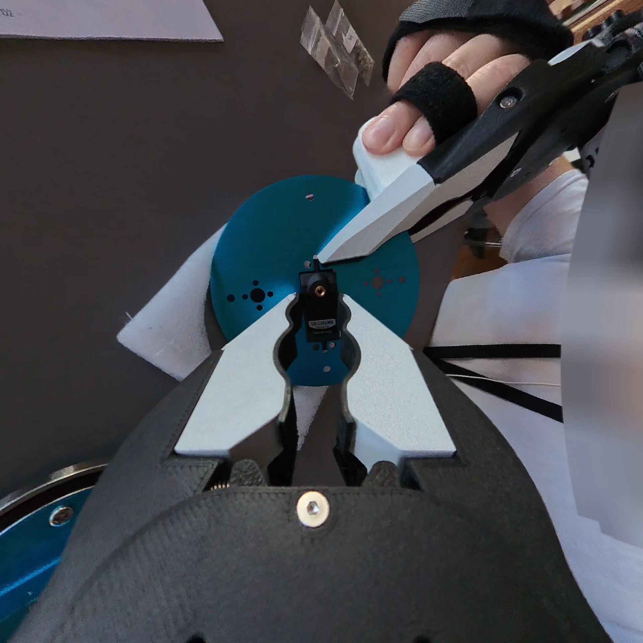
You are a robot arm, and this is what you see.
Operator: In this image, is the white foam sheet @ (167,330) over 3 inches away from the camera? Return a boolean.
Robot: true
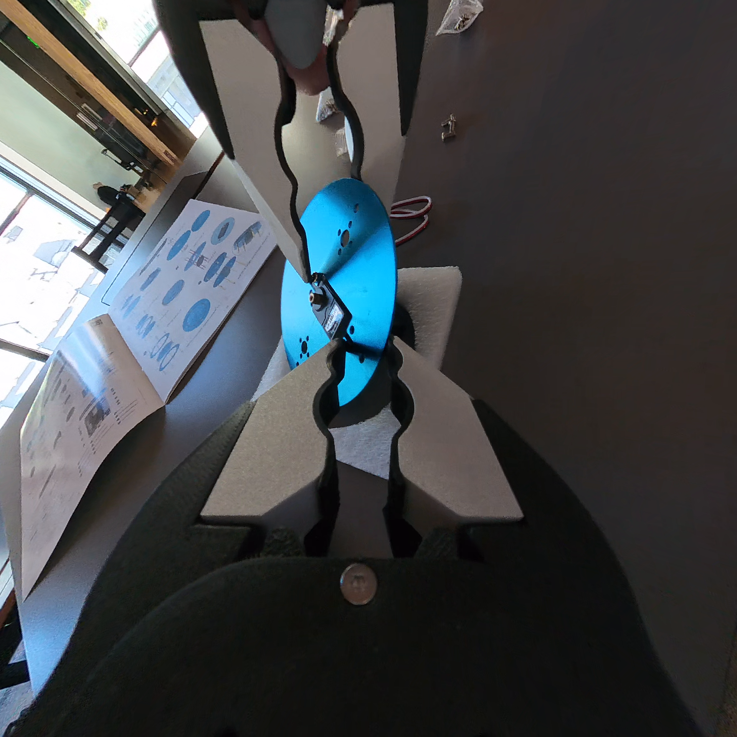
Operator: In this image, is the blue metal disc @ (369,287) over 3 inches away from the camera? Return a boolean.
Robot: true
